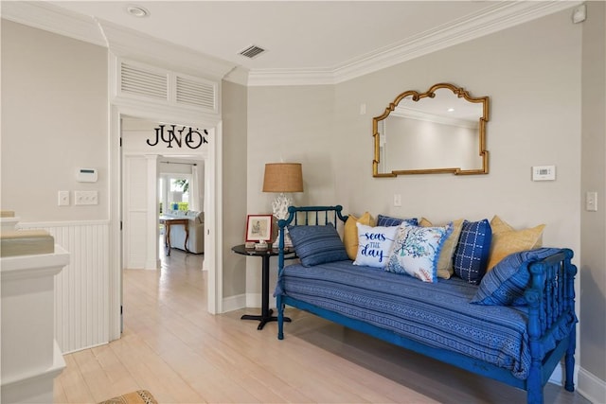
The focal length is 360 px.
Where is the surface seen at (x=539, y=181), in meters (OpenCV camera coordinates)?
(1.61, -0.14, 2.43)

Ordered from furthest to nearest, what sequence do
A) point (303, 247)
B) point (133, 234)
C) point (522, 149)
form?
point (133, 234) → point (303, 247) → point (522, 149)

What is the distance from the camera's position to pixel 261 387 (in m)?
2.30

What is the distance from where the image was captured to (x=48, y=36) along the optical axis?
2666mm

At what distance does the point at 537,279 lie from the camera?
165 cm

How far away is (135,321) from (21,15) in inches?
104

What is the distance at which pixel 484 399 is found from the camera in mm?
2168

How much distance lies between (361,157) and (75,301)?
280cm

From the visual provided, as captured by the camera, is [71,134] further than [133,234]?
No

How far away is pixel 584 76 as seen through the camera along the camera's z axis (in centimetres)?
224

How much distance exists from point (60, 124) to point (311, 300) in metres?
2.36

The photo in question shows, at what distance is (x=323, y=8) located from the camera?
2.56 m

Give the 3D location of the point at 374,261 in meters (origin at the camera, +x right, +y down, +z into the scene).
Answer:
(0.57, 0.48, 2.86)

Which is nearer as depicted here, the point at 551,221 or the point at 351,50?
the point at 551,221

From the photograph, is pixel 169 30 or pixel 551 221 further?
pixel 169 30

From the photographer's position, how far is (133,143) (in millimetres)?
5793

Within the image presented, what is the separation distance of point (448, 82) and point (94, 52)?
2880 mm

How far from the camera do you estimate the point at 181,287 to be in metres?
4.71

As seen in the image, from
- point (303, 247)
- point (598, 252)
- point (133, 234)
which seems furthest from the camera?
point (133, 234)

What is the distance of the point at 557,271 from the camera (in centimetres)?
199

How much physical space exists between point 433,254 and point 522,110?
47.2 inches

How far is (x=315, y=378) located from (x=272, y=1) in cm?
259

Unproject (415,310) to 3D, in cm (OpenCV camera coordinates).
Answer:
(67, 65, 214)
